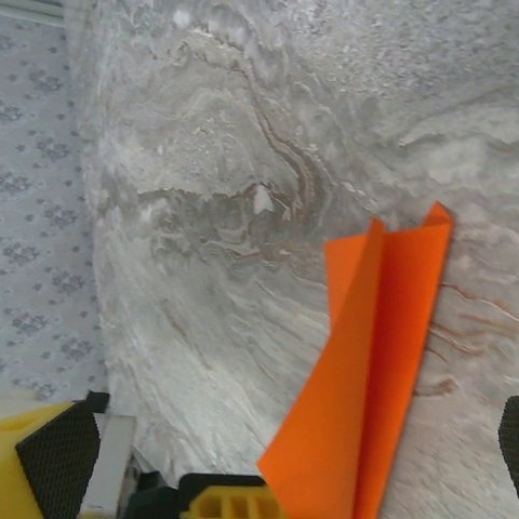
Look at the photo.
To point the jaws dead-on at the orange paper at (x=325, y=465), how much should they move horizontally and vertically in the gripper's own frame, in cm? You'd move 1.2 centimeters to the right and 7.2 centimeters down.
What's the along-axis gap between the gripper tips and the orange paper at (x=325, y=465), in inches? Close to 1.8 inches.
